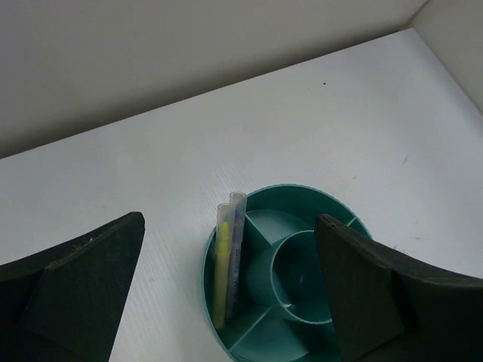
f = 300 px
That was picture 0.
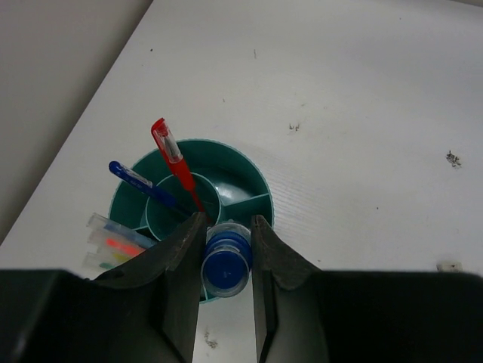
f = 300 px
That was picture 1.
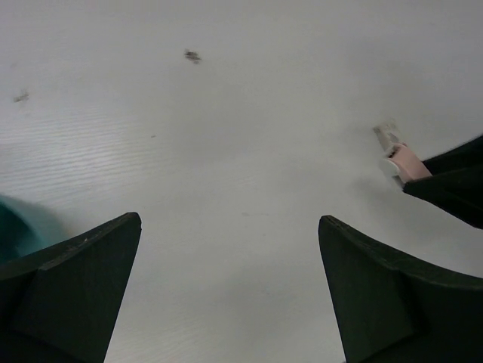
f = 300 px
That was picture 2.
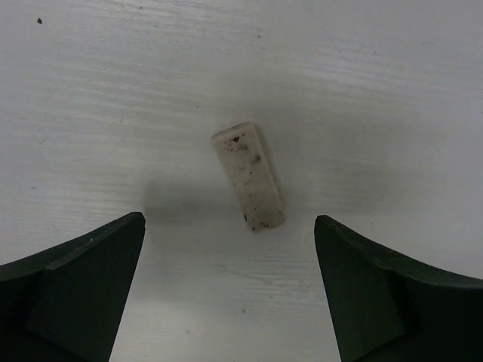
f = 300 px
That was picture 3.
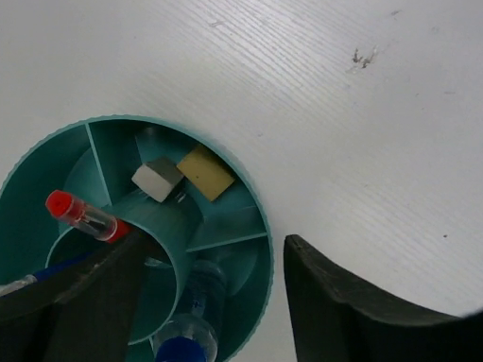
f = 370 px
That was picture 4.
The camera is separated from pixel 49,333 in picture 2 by 8 centimeters.
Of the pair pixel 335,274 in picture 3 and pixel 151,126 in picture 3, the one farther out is pixel 151,126 in picture 3.
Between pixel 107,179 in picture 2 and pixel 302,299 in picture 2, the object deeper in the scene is pixel 302,299 in picture 2.
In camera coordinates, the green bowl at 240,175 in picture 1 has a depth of 32 centimeters.
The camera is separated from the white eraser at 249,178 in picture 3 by 14 centimeters.
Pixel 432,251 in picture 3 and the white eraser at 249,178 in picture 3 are 12 centimeters apart.
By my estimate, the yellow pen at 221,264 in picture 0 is 22 centimeters from the camera.
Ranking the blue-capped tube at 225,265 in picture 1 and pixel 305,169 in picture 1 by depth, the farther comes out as pixel 305,169 in picture 1.
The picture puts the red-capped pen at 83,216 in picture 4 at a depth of 12 centimeters.
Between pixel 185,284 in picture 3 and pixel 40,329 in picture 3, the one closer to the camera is pixel 40,329 in picture 3.
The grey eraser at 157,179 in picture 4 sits 20 centimeters from the camera.
